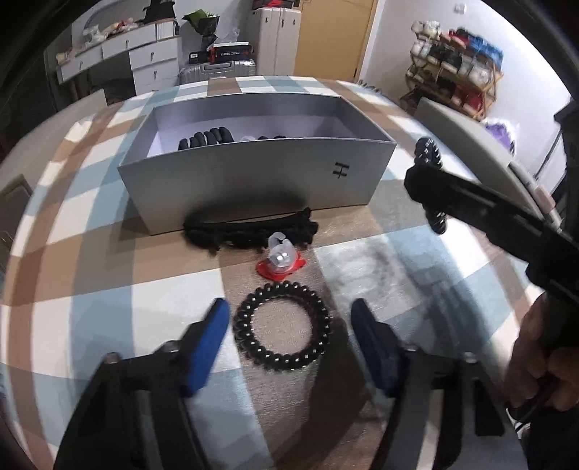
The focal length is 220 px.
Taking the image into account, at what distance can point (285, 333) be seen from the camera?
0.388 feet

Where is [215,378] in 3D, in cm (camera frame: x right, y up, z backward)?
(-3.9, -7.0, -9.9)

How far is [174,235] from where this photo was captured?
14.5 centimetres

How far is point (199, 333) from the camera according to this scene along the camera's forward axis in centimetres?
8.1

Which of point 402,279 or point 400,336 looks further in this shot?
point 402,279

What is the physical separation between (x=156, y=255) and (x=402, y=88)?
2.203 metres

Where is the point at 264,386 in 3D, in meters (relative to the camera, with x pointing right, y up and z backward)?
(-0.013, -0.073, -0.100)

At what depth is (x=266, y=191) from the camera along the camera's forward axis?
142mm

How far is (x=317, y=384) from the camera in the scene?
103 millimetres

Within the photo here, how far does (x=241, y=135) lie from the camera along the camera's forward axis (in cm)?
19.2

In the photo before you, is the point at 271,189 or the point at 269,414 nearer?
the point at 269,414

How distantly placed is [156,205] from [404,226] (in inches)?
7.60

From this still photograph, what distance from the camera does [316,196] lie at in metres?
0.159

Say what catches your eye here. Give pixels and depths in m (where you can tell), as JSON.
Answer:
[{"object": "long open grey box", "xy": [253, 181], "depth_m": 0.132}, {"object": "black spiral hair tie", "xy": [282, 327]}]

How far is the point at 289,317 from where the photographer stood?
124mm

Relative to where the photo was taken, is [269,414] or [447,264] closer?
[269,414]

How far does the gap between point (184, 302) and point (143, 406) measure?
7.1cm

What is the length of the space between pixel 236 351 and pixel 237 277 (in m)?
0.046
